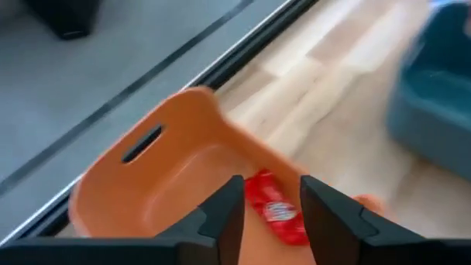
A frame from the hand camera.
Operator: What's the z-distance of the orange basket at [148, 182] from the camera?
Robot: 24.0 centimetres or so.
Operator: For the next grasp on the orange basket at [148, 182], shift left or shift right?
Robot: For the orange basket at [148, 182], it's left.
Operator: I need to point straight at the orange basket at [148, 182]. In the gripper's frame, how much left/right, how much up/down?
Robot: Move 10.8 centimetres to the left and 6.3 centimetres down.
